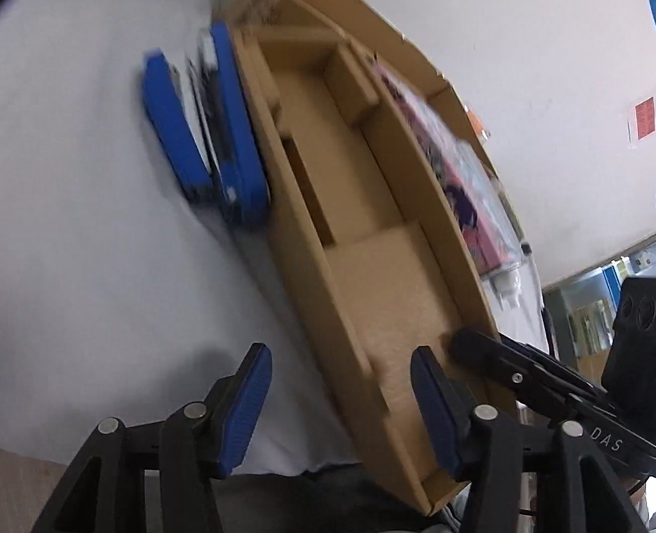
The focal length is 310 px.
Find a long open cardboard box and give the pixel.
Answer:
(354, 242)

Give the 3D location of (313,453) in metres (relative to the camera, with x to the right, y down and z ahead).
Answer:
(-0.007, 0.087, 0.127)

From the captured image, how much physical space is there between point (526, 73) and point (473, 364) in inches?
37.32

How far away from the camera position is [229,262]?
0.140 m

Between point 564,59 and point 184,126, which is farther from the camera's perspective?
point 564,59

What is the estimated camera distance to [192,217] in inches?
5.39

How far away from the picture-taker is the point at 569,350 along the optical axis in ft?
6.035

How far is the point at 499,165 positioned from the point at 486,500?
4.000ft

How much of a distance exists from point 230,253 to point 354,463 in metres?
0.125

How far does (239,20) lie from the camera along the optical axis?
208 mm

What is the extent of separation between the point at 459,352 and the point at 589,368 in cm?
251.1

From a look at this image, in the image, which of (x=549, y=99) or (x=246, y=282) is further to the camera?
(x=549, y=99)

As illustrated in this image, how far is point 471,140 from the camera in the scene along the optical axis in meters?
0.495

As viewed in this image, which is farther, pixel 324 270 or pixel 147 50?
pixel 147 50

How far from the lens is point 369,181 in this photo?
0.200 metres

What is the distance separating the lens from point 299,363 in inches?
5.61

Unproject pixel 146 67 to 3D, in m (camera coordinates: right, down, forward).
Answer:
(-0.112, -0.121, 0.137)

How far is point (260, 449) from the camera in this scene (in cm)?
11.2
